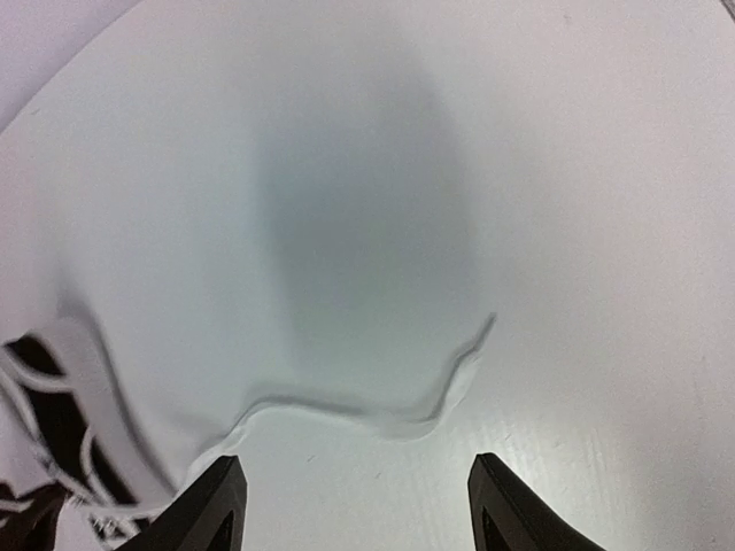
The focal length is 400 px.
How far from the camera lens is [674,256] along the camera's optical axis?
163 mm

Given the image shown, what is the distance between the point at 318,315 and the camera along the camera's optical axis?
21.0 centimetres

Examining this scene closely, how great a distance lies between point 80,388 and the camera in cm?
20.8

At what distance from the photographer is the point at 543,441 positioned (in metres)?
0.179

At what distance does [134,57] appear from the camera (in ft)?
0.838

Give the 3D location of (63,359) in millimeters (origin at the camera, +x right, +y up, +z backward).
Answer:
(-196, -55, -207)

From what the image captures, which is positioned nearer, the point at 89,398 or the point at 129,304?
the point at 89,398

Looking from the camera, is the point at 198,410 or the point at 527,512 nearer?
the point at 527,512

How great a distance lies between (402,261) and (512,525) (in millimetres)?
147

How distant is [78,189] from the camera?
26.5cm

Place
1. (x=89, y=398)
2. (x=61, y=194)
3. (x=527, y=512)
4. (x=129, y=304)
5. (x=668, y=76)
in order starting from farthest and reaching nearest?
(x=61, y=194)
(x=129, y=304)
(x=89, y=398)
(x=668, y=76)
(x=527, y=512)

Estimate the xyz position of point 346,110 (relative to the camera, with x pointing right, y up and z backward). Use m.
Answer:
(-0.007, 0.093, -0.209)

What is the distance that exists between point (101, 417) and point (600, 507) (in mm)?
313

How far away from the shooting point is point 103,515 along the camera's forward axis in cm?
18.9

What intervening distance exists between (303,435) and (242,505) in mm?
119

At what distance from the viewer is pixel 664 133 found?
0.163 meters

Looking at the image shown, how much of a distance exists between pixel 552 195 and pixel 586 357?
0.084 m

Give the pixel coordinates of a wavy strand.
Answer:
(396, 416)
